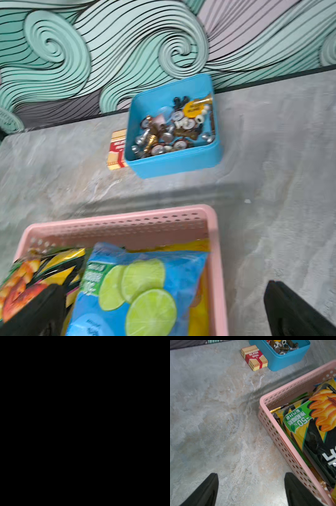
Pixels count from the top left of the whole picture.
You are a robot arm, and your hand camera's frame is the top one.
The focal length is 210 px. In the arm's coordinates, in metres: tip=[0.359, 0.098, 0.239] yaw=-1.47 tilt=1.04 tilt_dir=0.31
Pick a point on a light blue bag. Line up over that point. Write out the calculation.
Light blue bag: at (135, 306)
Going straight down, the gripper lands at: (211, 302)
Offset right in the picture ≈ -0.062 m
Offset up in the picture ≈ -0.004 m
Picture right, in the arm's axes = (cos(yaw), sin(yaw)) = (cos(-1.47), sin(-1.47)) = (0.101, -0.995)
Picture up, in the arm's axes = (-sin(yaw), cos(yaw)) = (0.995, 0.101)
Move = offset right × picture right + offset up × picture up = -0.062 × (0.101, -0.995) + (-0.004) × (0.995, 0.101) = (-0.010, 0.061) m
Goal = tip + move = (0.359, 0.098) + (-0.010, 0.061) = (0.349, 0.159) m
Length of the move = √((-0.010)² + 0.061²) = 0.062 m
Lined up to begin with (within 0.02 m)? 0.062 ≥ 0.02, so no
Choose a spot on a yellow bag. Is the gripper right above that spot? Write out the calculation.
Yellow bag: at (199, 312)
Going straight down, the gripper lands at: (211, 302)
Offset right in the picture ≈ -0.019 m
Offset up in the picture ≈ -0.009 m
Picture right, in the arm's axes = (cos(yaw), sin(yaw)) = (cos(-1.47), sin(-1.47)) = (0.101, -0.995)
Picture up, in the arm's axes = (-sin(yaw), cos(yaw)) = (0.995, 0.101)
Move = offset right × picture right + offset up × picture up = -0.019 × (0.101, -0.995) + (-0.009) × (0.995, 0.101) = (-0.011, 0.018) m
Goal = tip + move = (0.359, 0.098) + (-0.011, 0.018) = (0.348, 0.116) m
Length of the move = √((-0.011)² + 0.018²) = 0.021 m
Lined up (within 0.02 m)? 0.021 ≥ 0.02, so no
